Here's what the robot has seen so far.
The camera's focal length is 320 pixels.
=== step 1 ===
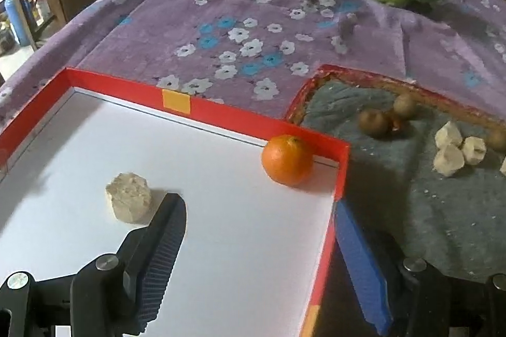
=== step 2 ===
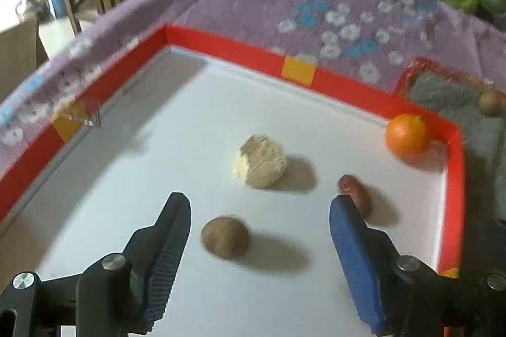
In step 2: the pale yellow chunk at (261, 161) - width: 3 cm.
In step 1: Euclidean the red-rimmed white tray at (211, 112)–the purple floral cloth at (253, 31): 15 cm.
